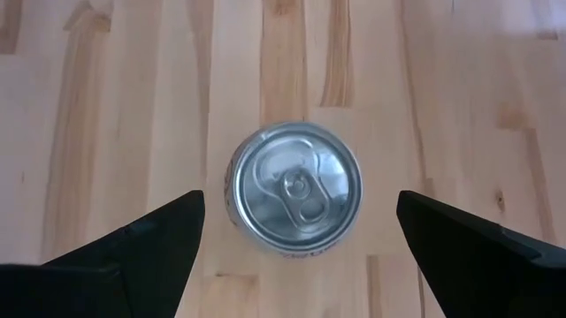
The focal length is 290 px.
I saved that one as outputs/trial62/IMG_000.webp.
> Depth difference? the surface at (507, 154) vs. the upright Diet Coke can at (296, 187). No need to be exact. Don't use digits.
Fourteen centimetres.
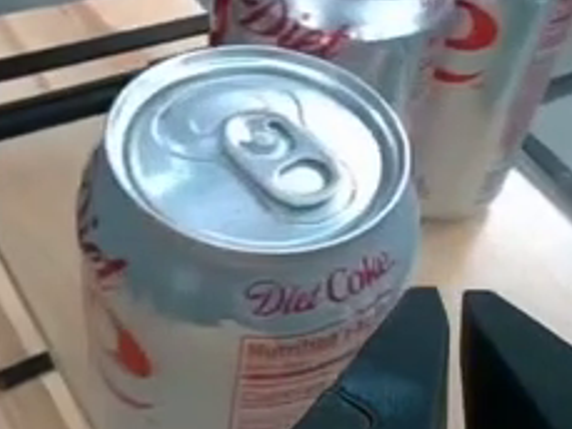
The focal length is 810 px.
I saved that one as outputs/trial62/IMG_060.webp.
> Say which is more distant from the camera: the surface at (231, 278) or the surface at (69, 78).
The surface at (69, 78).
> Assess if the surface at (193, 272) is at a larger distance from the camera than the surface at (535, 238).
Nope.
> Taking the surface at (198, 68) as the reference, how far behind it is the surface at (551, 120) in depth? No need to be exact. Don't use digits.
One hundred seventy-seven centimetres.
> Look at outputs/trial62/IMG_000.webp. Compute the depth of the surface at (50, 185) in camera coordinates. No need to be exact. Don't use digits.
Twenty-two centimetres.
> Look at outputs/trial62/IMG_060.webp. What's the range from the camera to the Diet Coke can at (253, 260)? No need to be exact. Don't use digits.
Thirteen centimetres.
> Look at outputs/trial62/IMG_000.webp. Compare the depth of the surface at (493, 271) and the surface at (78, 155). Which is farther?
The surface at (78, 155).
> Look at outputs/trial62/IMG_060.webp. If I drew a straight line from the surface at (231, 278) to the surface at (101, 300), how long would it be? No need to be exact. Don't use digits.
Three centimetres.
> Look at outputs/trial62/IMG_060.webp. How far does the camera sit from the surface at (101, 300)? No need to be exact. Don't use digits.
Fifteen centimetres.
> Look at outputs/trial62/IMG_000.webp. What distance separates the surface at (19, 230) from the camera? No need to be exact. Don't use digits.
Twenty-one centimetres.
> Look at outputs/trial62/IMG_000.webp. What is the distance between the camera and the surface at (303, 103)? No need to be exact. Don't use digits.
Twenty-six centimetres.
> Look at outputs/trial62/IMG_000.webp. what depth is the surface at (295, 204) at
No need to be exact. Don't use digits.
Twelve centimetres.
